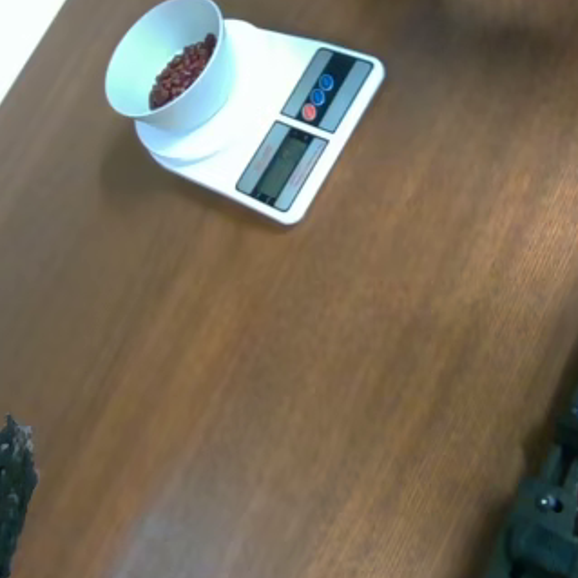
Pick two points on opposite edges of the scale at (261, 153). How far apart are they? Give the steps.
True size ≈ 15.5 cm
Edge pixels: (209, 189), (296, 36)
Size in pixels = √((296 − 209)² + (189 − 36)²) = 176 px
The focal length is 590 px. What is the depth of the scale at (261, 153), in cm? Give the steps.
Depth = focal length × true size / size in pixels = 590 × 15.5 / 176 = 52.0 cm
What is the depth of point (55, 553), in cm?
45.4
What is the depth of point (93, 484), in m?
0.462
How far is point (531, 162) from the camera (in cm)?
40.0
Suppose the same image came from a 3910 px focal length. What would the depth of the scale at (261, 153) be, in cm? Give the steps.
Depth = focal length × true size / size in pixels = 3910 × 15.5 / 176 = 344.3 cm
